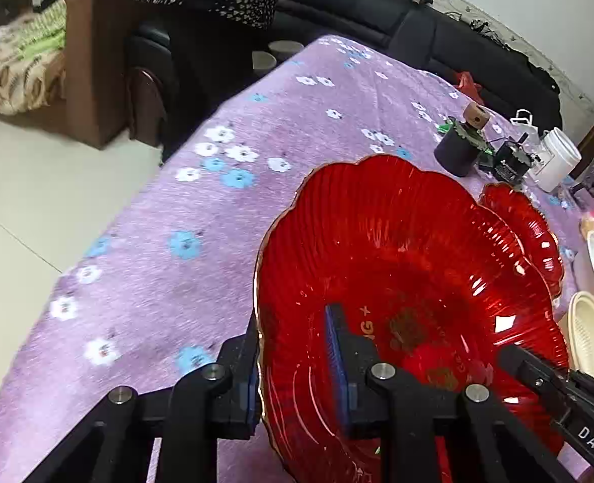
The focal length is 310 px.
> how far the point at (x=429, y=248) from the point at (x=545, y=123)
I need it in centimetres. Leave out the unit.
165.3
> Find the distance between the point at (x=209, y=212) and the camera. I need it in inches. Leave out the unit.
8.7
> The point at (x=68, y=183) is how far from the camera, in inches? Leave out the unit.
40.2
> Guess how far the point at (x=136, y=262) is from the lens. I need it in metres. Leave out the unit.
0.185
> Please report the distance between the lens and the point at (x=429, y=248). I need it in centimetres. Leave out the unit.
19.6
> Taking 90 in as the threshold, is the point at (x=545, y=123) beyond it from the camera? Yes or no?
no
